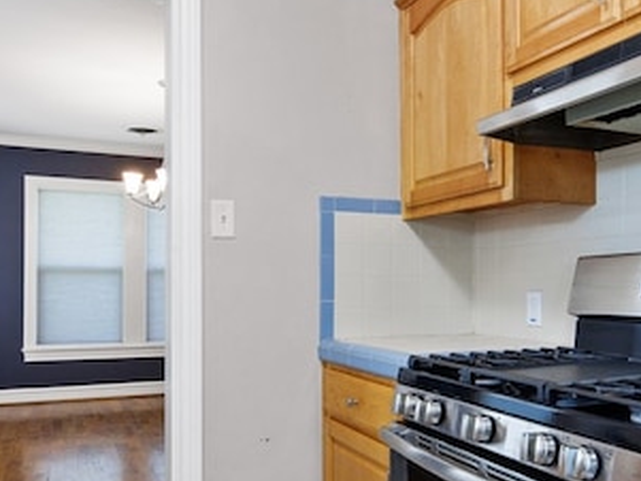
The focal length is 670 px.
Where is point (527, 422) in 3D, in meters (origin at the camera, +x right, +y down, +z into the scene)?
(0.36, 0.31, 1.11)

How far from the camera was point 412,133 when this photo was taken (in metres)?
2.27

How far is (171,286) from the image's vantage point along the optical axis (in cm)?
202

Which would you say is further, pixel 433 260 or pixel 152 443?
pixel 152 443

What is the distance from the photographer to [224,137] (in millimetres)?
2112

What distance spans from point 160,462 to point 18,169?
326cm

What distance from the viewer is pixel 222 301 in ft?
6.81

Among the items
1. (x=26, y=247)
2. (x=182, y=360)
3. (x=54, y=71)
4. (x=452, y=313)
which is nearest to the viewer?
(x=182, y=360)

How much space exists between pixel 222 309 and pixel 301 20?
981 millimetres

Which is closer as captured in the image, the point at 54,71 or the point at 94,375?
the point at 54,71

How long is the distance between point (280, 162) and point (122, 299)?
4557 mm

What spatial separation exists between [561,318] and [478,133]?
0.63 metres

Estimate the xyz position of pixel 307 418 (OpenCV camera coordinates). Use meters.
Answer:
(-0.04, 0.59, 2.14)

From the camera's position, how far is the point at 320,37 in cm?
227

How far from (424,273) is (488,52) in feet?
2.65

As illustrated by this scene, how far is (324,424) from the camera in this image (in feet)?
6.98

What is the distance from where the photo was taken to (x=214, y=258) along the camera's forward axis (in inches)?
81.6

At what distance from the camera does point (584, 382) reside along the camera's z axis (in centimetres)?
119

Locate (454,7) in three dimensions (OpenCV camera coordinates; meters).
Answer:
(0.40, -0.68, 2.02)

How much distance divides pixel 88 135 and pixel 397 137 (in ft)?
14.1

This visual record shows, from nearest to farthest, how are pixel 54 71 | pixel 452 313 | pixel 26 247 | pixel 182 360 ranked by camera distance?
pixel 182 360, pixel 452 313, pixel 54 71, pixel 26 247

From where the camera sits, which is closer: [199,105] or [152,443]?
[199,105]

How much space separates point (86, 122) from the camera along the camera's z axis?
5.48 m
